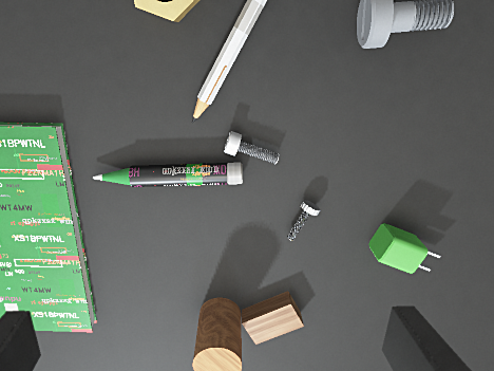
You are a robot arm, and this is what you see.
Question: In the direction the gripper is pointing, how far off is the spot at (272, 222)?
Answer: 17 centimeters

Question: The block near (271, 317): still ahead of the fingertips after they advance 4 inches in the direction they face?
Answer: yes

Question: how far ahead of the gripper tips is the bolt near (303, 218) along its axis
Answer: 16 centimeters

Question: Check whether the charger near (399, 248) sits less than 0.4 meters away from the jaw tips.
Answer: yes

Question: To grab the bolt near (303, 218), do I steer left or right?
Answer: right

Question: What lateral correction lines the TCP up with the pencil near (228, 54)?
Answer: right: 1 centimeter

